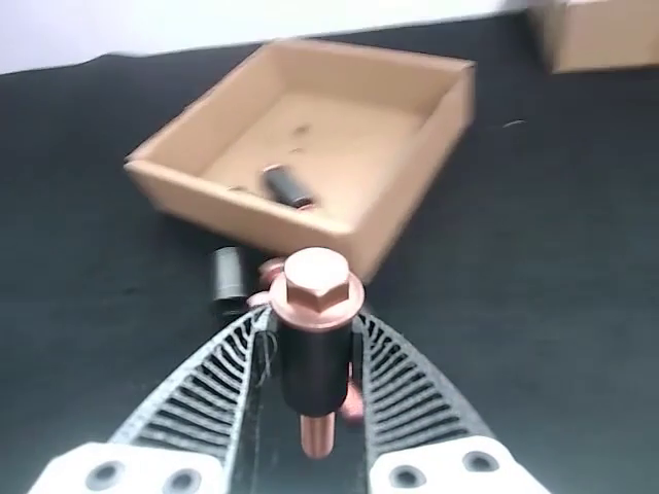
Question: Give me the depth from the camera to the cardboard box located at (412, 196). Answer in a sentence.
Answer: The cardboard box located at (412, 196) is at a depth of 27.0 centimetres.

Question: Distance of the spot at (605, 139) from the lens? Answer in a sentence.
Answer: From the viewpoint of this photo, the spot at (605, 139) is 28.4 centimetres away.

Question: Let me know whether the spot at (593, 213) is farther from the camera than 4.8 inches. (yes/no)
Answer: Yes

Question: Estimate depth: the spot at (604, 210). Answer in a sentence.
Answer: The estimated depth of the spot at (604, 210) from the camera is 24.9 centimetres.

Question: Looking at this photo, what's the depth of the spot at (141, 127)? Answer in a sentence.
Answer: The distance between the lens and the spot at (141, 127) is 41.3 centimetres.

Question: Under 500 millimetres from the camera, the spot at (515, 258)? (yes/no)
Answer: Yes

